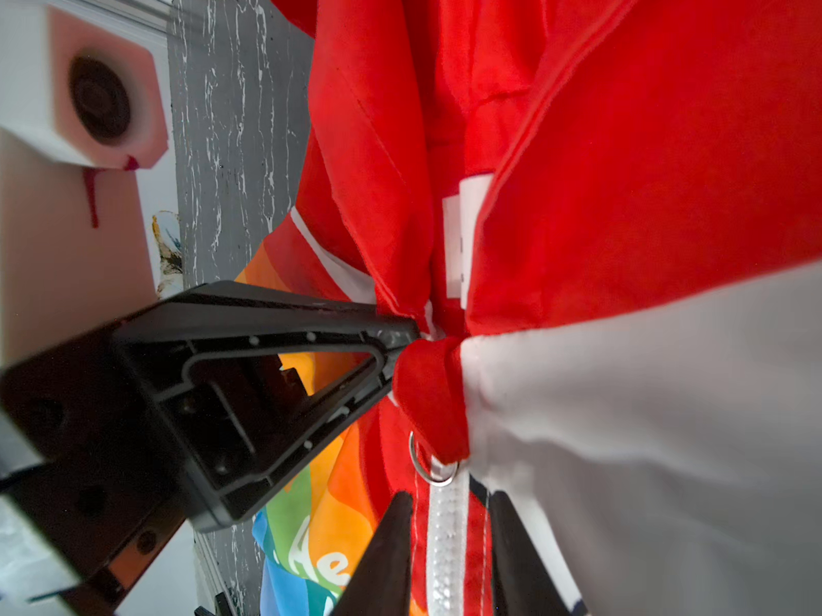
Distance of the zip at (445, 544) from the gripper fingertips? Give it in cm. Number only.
1.2
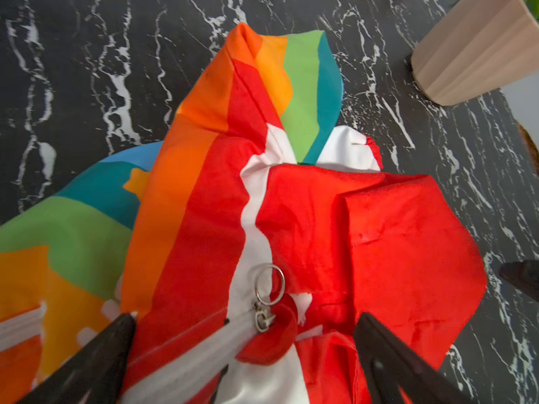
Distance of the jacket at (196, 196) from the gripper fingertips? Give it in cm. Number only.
6.7
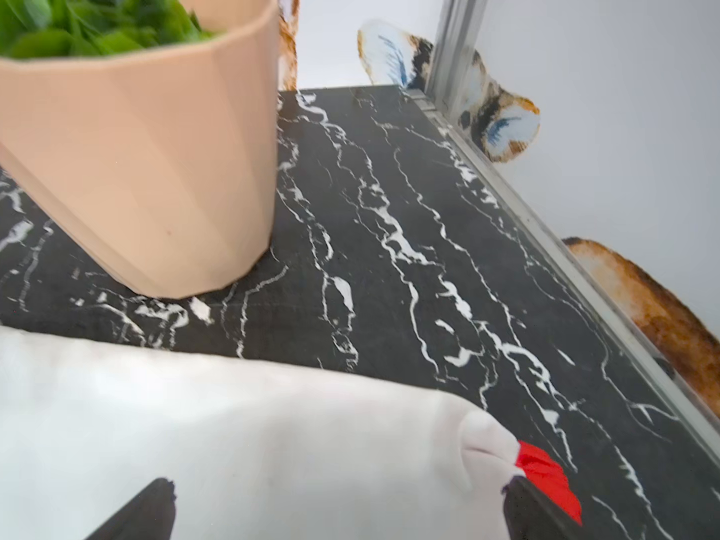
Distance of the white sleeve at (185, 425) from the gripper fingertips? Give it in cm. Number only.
9.3
